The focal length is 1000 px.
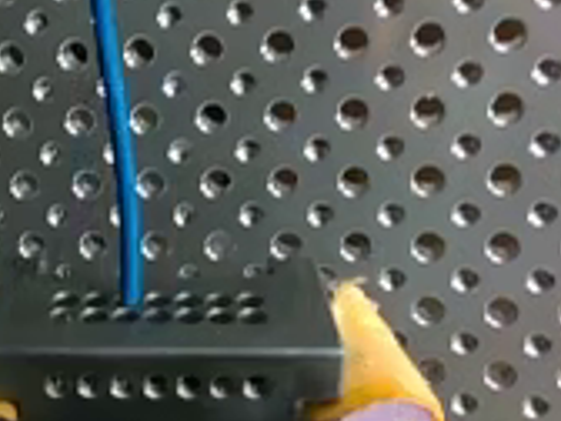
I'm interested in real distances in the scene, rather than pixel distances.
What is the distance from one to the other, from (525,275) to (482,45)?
6.8 centimetres

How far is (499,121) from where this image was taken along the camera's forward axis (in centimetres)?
28.5

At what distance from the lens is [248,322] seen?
0.118 m

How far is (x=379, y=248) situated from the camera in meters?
0.300

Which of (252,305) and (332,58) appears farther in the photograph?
(332,58)

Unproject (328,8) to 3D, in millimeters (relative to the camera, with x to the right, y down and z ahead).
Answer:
(13, -55, 278)

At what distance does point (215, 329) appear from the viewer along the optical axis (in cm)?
11.4

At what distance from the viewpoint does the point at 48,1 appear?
28.3 centimetres

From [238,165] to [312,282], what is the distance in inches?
6.77

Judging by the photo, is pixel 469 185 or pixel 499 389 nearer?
pixel 469 185

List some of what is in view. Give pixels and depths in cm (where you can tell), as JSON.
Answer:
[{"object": "blue cable", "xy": [108, 58]}, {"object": "connector", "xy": [158, 359], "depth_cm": 11.0}]

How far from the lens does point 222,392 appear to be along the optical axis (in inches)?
4.44

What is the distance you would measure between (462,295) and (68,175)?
0.121m

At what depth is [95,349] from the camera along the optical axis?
0.359 ft

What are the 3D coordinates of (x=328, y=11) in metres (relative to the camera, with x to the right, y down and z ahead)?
(0.013, -0.054, 0.278)

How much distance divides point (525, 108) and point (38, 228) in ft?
0.480

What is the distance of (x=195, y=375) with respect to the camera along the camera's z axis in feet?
0.364

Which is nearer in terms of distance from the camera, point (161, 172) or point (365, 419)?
point (365, 419)
